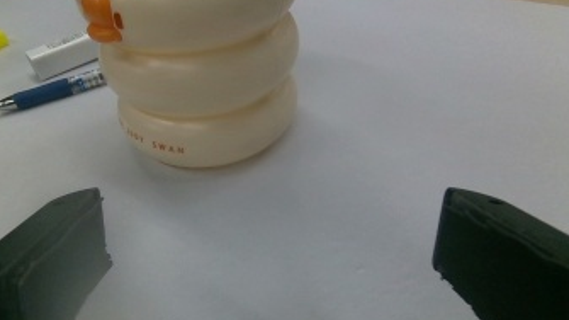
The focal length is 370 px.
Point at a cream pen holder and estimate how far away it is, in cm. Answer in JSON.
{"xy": [194, 33], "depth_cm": 14.1}
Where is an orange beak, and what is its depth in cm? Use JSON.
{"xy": [104, 21], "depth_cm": 14.1}
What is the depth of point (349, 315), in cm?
13.5
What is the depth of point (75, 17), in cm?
38.1
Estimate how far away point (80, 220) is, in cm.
8.1
